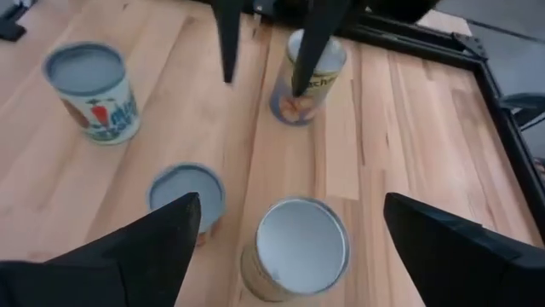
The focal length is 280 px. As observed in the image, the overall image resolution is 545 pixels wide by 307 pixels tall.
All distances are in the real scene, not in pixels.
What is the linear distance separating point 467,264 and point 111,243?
0.09m

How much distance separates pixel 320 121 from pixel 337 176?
0.281 feet

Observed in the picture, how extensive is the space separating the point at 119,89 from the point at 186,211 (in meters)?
0.22

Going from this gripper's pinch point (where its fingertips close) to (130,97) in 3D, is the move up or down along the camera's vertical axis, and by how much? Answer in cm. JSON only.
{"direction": "up", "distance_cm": 7.8}

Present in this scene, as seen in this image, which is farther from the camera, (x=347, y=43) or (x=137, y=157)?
(x=347, y=43)

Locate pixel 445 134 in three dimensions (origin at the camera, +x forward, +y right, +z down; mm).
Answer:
(422, 271, -33)

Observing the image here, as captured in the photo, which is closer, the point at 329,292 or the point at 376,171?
the point at 329,292

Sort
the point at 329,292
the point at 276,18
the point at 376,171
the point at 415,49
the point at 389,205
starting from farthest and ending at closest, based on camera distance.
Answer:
the point at 415,49 → the point at 276,18 → the point at 376,171 → the point at 329,292 → the point at 389,205

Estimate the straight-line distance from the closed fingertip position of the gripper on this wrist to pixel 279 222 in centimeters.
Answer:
8.7

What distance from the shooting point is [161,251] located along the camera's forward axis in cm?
7.5

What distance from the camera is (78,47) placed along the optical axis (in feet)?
0.83

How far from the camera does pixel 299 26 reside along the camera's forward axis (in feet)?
1.56

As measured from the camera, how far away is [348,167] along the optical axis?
35.2 centimetres

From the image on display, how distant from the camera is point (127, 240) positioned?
0.07 m

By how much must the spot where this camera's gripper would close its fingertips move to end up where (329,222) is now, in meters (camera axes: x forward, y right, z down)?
(0.088, 0.032, 0.029)

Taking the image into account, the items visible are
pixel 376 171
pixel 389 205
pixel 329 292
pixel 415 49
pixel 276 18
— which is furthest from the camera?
pixel 415 49

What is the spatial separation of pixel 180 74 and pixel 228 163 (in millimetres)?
151

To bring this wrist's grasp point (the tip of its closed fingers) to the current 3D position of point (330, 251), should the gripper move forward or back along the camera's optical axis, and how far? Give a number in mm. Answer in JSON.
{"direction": "forward", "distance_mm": 78}

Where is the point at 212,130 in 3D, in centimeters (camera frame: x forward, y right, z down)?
(34.0, -7.2, -3.2)

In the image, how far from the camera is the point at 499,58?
2218mm

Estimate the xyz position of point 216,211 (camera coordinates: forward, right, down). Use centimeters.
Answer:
(23.4, -4.6, 4.7)

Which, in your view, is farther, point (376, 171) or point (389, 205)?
point (376, 171)

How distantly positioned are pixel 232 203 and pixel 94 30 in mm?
322

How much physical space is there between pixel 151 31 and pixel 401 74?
1.358 ft

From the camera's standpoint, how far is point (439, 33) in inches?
20.88

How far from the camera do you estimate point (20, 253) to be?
0.773 feet

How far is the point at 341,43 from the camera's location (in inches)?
19.20
